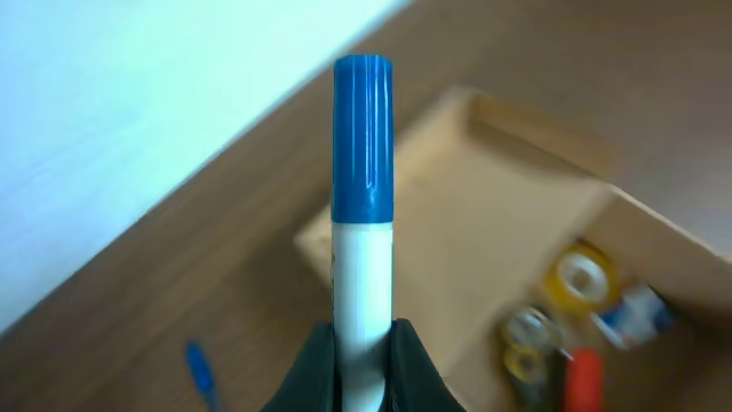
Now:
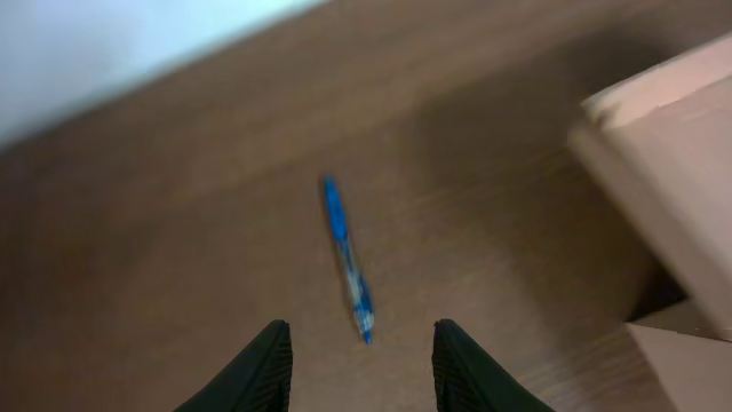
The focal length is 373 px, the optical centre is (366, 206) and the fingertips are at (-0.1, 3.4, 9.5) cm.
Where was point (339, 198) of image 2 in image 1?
[201, 357]
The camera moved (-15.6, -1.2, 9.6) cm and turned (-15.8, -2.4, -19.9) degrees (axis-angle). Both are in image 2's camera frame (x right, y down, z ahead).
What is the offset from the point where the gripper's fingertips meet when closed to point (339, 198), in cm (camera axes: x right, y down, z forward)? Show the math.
Match in image 1: (201, 357)
Lens distortion: small
Without the rotation = (201, 357) rotated by (15.8, 2.4, 19.9) degrees = (205, 190)
Disparity in x = 205 - 339 = -134 px
Pixels from centre = 205 - 366 = -161 px
Depth = (focal length · move right - pixels from centre · move ahead) / disparity = (373 · (-15.6) - (-161) · 9.6) / (-134) = (-5818.8 - (-1545.6)) / (-134) = -4273.2 / (-134) = 31.9 cm
Right of the camera = (x - centre x) · depth / focal length = (339 - 366) · 31.9 / 373 = -2.3 cm
Down from the camera = (y - centre y) · depth / focal length = (198 - 206) · 31.9 / 373 = -0.7 cm
Offset = (right, down, depth) - fingertips = (-2.3, -0.7, 31.9) - (-0.1, 3.4, 9.5) = (-2.2, -4.1, 22.4) cm
Between the fingers? no
